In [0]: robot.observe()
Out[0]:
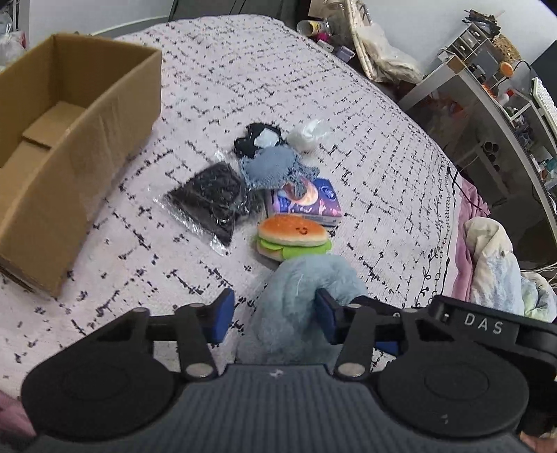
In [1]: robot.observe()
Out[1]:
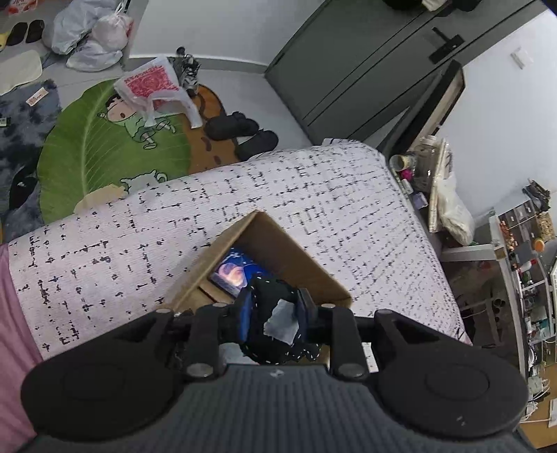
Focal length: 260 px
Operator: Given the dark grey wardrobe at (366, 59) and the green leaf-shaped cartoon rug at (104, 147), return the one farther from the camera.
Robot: the dark grey wardrobe
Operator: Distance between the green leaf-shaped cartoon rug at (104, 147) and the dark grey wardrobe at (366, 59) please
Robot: roughly 1190mm
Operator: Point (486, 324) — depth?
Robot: roughly 902mm
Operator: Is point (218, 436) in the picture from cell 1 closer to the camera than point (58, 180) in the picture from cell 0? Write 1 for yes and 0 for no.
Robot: 1
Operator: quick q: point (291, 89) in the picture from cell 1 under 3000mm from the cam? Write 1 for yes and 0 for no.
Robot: 1
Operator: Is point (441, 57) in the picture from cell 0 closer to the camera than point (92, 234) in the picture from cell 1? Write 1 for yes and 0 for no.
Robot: 0
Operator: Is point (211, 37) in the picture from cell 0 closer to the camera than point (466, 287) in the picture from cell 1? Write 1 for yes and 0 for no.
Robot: 1
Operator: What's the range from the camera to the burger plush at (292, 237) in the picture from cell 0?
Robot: roughly 187mm
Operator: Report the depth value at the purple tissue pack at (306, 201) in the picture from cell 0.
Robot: roughly 230mm
